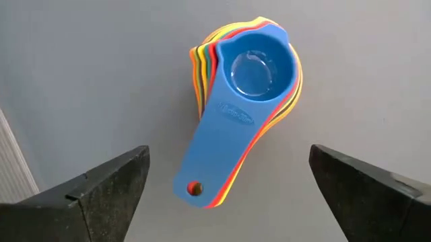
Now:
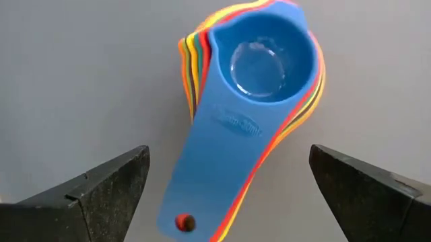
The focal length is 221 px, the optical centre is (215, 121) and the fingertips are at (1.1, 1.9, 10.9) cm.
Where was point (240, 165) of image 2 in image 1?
[236, 146]
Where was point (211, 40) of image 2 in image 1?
[218, 52]
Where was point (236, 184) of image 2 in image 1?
[233, 160]
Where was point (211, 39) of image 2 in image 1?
[218, 52]
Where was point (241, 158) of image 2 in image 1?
[237, 141]
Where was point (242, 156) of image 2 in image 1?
[237, 140]
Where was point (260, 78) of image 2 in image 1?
[254, 82]
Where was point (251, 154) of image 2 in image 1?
[245, 138]
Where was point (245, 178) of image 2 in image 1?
[240, 156]
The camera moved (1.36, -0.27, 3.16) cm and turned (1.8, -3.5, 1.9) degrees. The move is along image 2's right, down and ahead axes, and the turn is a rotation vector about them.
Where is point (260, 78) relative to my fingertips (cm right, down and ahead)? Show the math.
In image 1: (254, 82)
Lens distortion: small
Corrected for the turn = (254, 82) rotated by (-1.8, 3.5, -1.9) degrees = (267, 87)
Disparity in y = 87 - 78 = 9 px, too small to triangulate
Estimated depth ≈ 10.8 cm
Right of the camera = (x - centre x) · depth / focal length = (260 - 215) · 10.8 / 221 = 2.2 cm
Down from the camera = (y - centre y) · depth / focal length = (78 - 121) · 10.8 / 221 = -2.1 cm
Offset = (right, down, depth) - fingertips = (2.2, -2.1, 10.8) - (1.1, 1.9, 10.9) = (1.1, -4.0, -0.1) cm
Is that point where the fingertips would close? no
